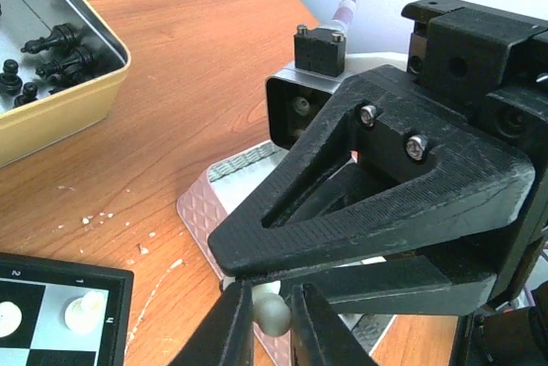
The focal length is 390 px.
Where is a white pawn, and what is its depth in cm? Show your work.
Location: (83, 315)
Opposite edges: (71, 301), (99, 320)
Span in pixels = √((99 - 71)² + (320 - 301)²) = 34 px
Actual span ≈ 1.8 cm
Distance from the camera = focal length · actual span / span in pixels = 390 · 1.8 / 34 = 20.6 cm
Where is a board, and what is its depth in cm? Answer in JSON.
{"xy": [45, 363], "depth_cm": 19.0}
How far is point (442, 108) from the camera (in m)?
0.112
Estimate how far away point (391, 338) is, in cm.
35.5
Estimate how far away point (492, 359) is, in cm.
39.4
